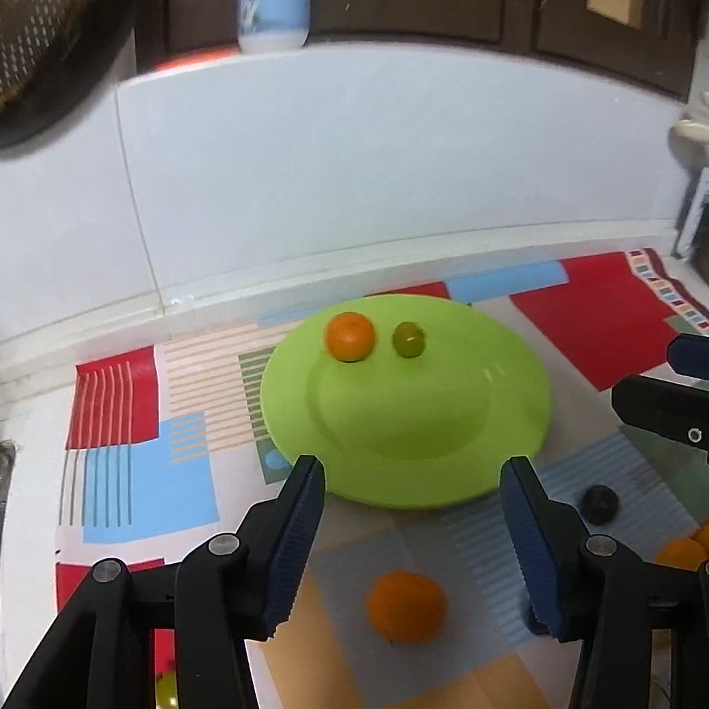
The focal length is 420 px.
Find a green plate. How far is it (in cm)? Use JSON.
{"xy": [403, 433], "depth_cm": 29.2}
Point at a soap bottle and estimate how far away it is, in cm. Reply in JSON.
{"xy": [264, 33], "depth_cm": 22.9}
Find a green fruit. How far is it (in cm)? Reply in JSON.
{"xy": [408, 337], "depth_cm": 33.7}
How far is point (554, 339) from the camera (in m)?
0.387
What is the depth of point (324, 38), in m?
0.287
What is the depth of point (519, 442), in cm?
27.5
